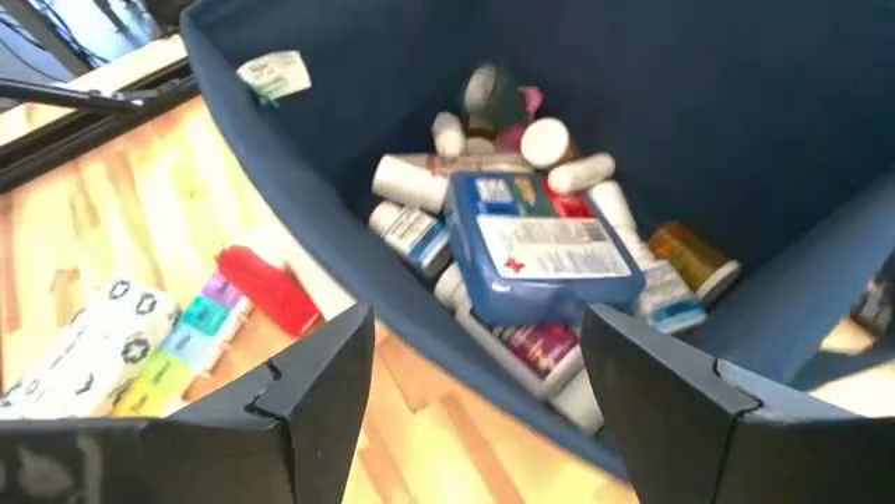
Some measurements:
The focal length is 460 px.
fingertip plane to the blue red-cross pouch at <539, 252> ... 23.4 centimeters
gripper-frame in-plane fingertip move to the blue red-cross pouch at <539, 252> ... 6.0 centimeters to the right / 6.9 centimeters down
